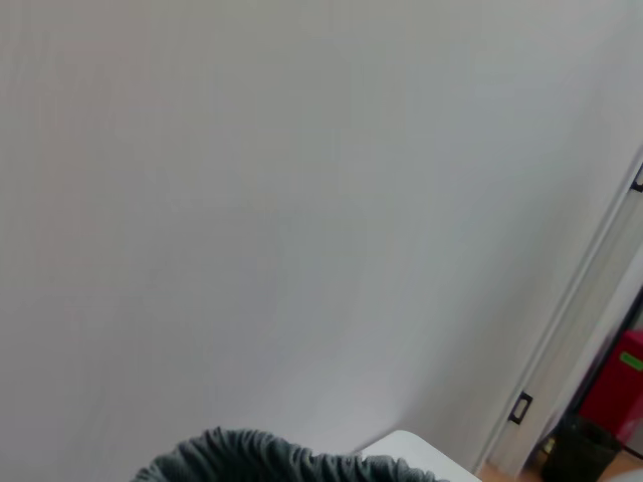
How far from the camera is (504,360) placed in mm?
1125

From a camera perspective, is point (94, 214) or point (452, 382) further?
point (452, 382)

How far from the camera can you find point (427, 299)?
696 millimetres

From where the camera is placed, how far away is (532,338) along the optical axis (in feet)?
4.015

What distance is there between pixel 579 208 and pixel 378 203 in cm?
64.3

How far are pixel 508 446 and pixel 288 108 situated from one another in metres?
2.082

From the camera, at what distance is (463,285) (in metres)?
0.770

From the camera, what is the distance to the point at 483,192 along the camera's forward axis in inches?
26.75

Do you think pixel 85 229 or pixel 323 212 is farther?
pixel 323 212

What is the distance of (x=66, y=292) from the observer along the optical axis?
1.020 feet

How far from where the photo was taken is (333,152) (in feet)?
1.414

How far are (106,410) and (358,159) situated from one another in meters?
0.243

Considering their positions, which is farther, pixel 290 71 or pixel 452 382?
pixel 452 382

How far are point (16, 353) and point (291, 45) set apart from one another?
222 millimetres

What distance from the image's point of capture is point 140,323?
0.361 m

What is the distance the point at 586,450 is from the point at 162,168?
2.261 m

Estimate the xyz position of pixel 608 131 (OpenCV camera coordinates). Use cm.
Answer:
(44.9, -17.3, 94.9)

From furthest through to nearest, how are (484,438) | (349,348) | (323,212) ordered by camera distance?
(484,438) > (349,348) > (323,212)

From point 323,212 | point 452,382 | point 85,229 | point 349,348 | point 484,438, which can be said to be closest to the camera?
point 85,229

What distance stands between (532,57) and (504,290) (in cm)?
40.2

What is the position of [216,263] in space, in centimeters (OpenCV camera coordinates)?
(-6.3, 1.3, 38.8)

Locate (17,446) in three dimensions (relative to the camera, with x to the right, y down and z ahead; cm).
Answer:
(-15.9, 10.8, 32.9)

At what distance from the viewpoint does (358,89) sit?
1.383 feet
